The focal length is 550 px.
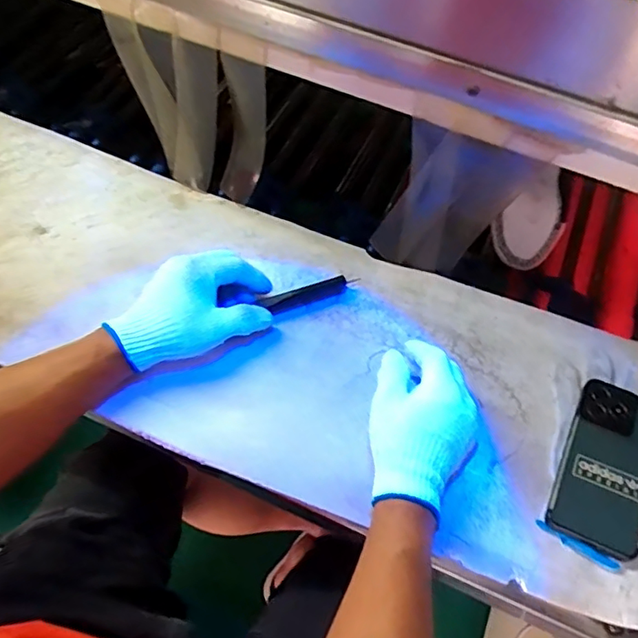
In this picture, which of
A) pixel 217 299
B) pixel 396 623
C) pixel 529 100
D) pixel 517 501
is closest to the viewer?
pixel 396 623

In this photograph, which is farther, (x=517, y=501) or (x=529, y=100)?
(x=517, y=501)

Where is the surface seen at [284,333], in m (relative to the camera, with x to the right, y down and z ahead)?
(-0.037, 0.016, 0.605)

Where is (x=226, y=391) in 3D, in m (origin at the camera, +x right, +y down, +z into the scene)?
(-0.094, 0.075, 0.562)

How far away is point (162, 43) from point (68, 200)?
0.221 meters

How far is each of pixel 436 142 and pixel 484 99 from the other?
0.183ft

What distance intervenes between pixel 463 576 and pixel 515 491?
0.307 ft

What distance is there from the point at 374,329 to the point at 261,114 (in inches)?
10.24

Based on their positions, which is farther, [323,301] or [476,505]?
[323,301]

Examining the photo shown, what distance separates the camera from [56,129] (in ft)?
2.455

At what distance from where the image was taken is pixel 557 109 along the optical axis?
0.458 m

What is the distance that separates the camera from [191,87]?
2.016ft

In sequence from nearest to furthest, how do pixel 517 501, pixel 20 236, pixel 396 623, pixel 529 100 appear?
pixel 396 623 → pixel 529 100 → pixel 517 501 → pixel 20 236

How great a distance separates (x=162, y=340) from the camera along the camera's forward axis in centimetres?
52.6

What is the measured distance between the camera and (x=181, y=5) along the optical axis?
0.548 meters

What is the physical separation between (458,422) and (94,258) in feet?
1.441

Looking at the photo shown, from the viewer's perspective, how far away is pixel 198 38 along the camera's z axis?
544mm

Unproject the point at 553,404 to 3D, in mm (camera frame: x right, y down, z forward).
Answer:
(241, 88, 561)

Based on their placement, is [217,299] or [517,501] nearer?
[517,501]

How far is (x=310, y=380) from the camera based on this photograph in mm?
572

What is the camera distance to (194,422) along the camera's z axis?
21.23 inches

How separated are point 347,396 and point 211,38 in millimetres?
370

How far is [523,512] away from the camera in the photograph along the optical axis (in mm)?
504
